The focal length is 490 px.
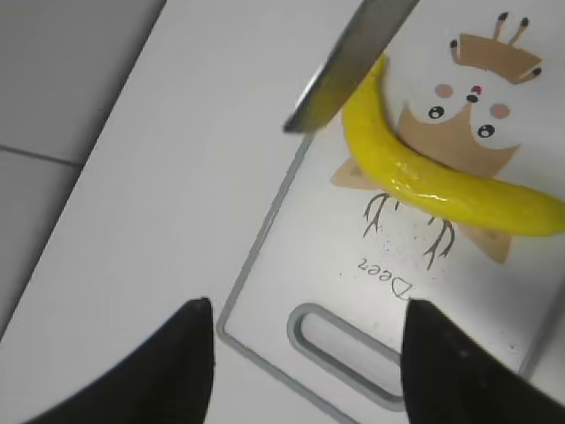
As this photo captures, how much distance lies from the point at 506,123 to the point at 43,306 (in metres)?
0.466

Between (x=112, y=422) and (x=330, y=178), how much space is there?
340 millimetres

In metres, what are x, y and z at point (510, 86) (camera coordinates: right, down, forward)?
(0.165, -0.091, 0.352)

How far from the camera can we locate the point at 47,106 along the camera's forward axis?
461 mm

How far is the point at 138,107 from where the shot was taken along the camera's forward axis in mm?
494

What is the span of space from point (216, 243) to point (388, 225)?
15.6cm

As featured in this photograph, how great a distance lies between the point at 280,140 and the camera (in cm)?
42.6

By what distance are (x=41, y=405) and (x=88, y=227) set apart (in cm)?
18.3

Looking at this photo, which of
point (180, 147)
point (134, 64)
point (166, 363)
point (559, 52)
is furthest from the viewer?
point (134, 64)

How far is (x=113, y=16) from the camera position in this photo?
18.57 inches

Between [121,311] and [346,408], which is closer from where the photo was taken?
[346,408]

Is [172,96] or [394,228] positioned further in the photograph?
[172,96]

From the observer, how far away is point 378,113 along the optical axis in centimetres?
36.4

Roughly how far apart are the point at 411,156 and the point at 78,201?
34.5cm

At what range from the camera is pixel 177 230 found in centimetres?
46.0

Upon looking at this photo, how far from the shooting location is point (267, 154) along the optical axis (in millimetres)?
430

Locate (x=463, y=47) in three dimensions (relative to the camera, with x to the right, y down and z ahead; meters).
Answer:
(0.137, -0.124, 0.368)

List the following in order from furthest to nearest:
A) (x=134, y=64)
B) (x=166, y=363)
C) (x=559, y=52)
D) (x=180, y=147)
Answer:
(x=134, y=64) > (x=180, y=147) > (x=559, y=52) > (x=166, y=363)

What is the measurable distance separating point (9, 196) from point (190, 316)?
43.7 cm

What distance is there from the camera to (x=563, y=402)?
0.326 metres

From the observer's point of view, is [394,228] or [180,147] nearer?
[394,228]

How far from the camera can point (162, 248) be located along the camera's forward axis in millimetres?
465

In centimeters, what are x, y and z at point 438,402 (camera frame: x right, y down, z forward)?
(3.0, 3.6, 9.4)
